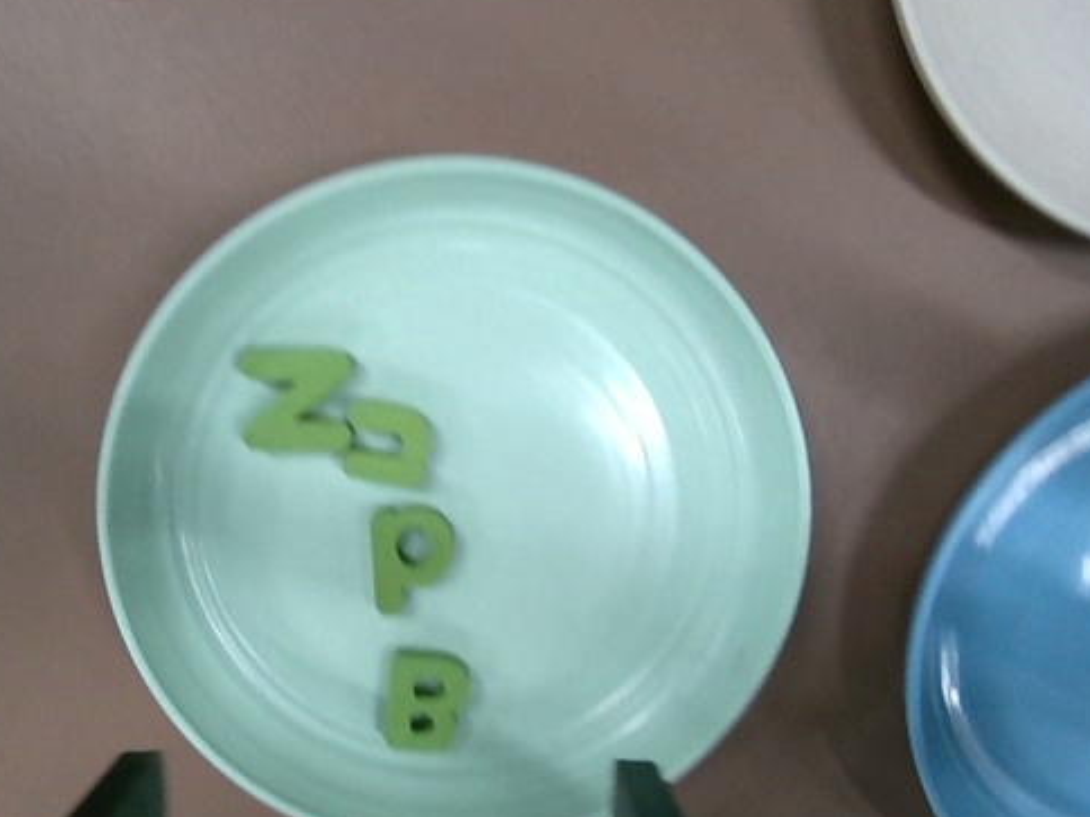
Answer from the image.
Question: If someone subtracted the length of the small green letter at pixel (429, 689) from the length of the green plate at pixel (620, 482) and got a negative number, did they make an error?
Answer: yes

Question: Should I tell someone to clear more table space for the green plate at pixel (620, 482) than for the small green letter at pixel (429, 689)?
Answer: yes

